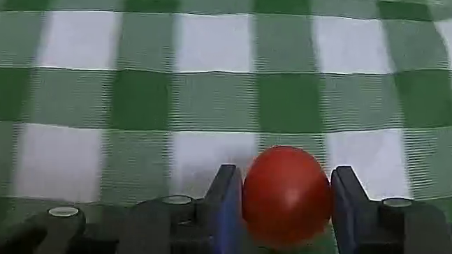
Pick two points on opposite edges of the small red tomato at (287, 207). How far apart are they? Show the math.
True size ≈ 2.9 cm
Edges: (287, 146), (287, 247)
Size in the image = 247 - 146 = 101 px
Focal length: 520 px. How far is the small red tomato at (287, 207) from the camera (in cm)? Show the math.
Distance = focal length × true size / size in the image = 520 × 2.9 / 101 = 14.9 cm
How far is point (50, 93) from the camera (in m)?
0.200
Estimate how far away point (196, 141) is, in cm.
19.9
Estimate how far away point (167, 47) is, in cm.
22.3
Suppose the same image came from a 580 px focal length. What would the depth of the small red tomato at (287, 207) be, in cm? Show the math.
Distance = focal length × true size / size in the image = 580 × 2.9 / 101 = 16.7 cm
